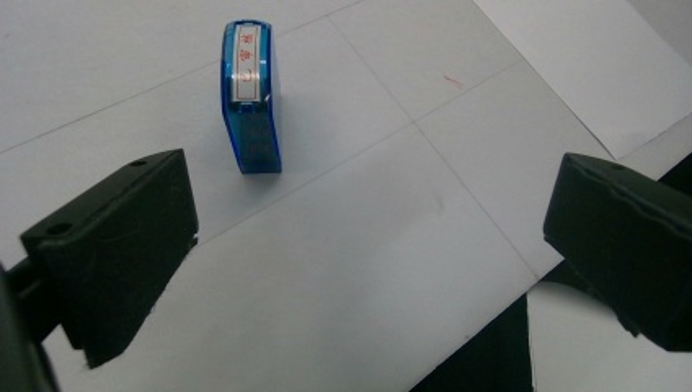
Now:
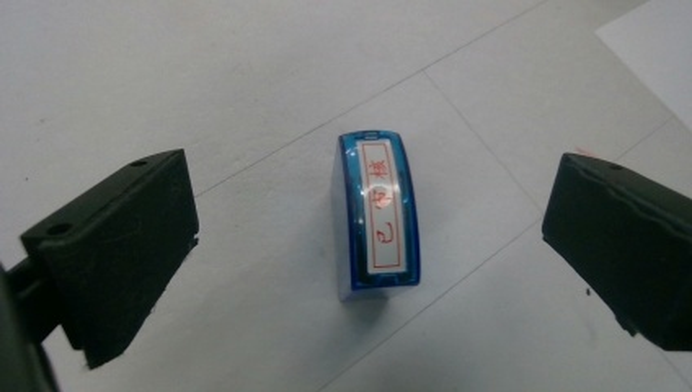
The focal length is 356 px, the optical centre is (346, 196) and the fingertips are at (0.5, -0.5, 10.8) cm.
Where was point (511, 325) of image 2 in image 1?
[376, 197]
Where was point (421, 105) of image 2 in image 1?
[323, 40]
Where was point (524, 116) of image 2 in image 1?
[405, 52]
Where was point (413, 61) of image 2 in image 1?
[320, 8]
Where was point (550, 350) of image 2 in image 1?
[406, 215]
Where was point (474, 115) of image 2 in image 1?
[365, 49]
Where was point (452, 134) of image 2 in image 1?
[346, 62]
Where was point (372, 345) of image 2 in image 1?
[265, 204]
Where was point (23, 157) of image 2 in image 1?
out of view
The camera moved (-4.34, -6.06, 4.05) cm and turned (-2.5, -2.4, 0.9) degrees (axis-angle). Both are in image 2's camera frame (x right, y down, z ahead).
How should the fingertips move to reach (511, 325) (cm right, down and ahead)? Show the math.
Match in image 1: (376, 197)
Lens distortion: small
Without the rotation = (376, 197) rotated by (2.5, 2.4, -0.9) degrees = (391, 181)
Shift in y = 181 - 325 = -144 px
Pixels from centre = 181 - 196 = -15 px
Depth = (focal length * move down - pixels from centre * move ahead) / shift = (356 * (-6.06) - (-15) * 4.05) / (-144) = (-2157.36 - (-60.75)) / (-144) = -2096.61 / (-144) = 14.6 cm
Right of the camera ≈ 6.9 cm
Down from the camera ≈ 5.4 cm
Offset = (right, down, depth) - fingertips = (6.9, 5.4, 14.6) - (0.5, -0.5, 10.8) = (6.4, 5.9, 3.8) cm
Is that point where the fingertips would close? no
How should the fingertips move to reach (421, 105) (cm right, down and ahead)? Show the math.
Match in image 1: (323, 40)
Lens distortion: small
Without the rotation = (323, 40) rotated by (2.5, 2.4, -0.9) degrees = (335, 22)
Shift in x = 335 - 421 = -86 px
Pixels from centre = 335 - 346 = -11 px
Depth = (focal length * move right - pixels from centre * move ahead) / shift = (356 * (-4.34) - (-11) * 4.05) / (-86) = (-1545.04 - (-44.55)) / (-86) = -1500.49 / (-86) = 17.4 cm
Right of the camera = (x - centre x) * depth / focal length = (421 - 346) * 17.4 / 356 = 3.7 cm
Down from the camera = (y - centre y) * depth / focal length = (105 - 196) * 17.4 / 356 = -4.4 cm
Offset = (right, down, depth) - fingertips = (3.7, -4.4, 17.4) - (0.5, -0.5, 10.8) = (3.2, -3.9, 6.6) cm
Is that point where the fingertips would close? no
